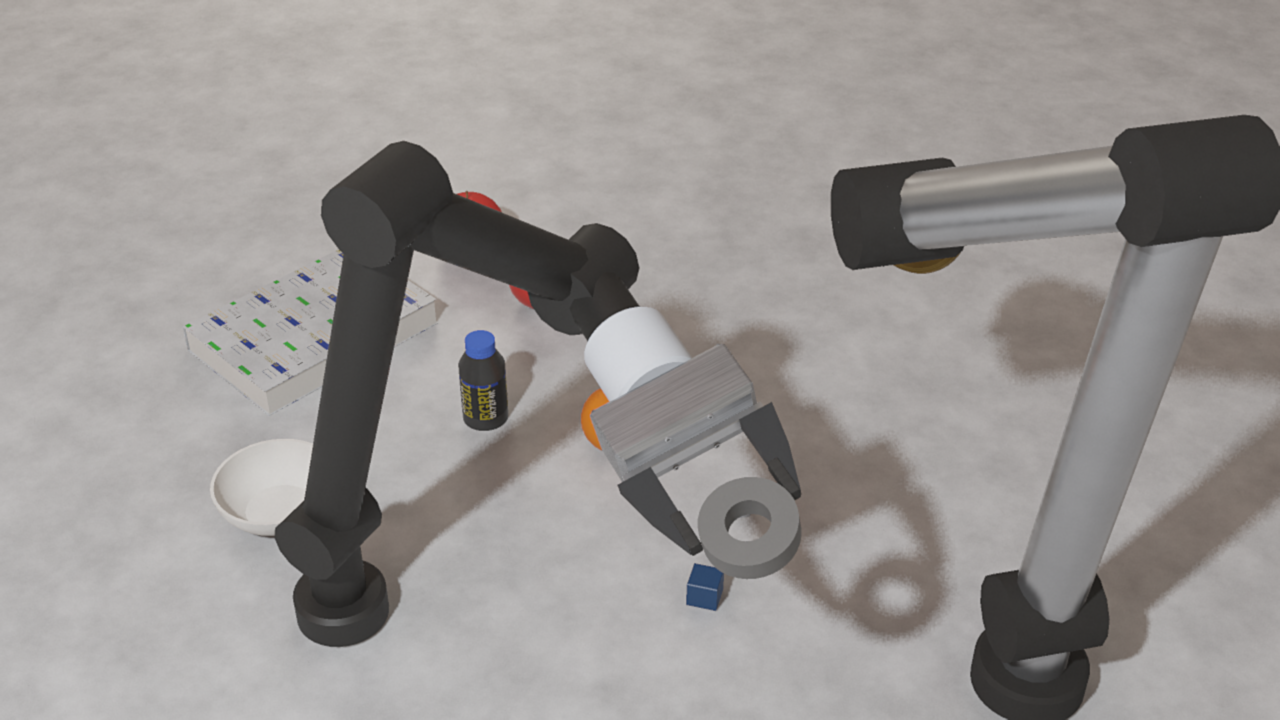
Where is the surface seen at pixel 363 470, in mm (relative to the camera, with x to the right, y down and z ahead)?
(-221, 89, 1281)

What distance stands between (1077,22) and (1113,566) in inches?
43.59

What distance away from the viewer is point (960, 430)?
162.3 centimetres

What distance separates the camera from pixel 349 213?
1067 mm

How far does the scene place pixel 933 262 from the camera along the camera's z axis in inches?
51.14

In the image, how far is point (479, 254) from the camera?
1136mm

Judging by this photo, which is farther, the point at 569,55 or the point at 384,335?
the point at 569,55

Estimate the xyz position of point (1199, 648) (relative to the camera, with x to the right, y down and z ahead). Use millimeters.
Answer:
(489, 252, 1398)

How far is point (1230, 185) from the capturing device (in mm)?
956

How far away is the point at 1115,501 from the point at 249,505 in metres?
0.81

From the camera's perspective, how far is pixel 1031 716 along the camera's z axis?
4.332 ft

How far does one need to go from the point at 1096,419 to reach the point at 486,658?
0.57m

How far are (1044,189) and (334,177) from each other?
1.16m

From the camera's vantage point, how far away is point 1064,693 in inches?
51.76

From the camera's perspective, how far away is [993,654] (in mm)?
1347

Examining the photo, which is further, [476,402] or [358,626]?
[476,402]

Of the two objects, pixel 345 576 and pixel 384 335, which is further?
pixel 345 576
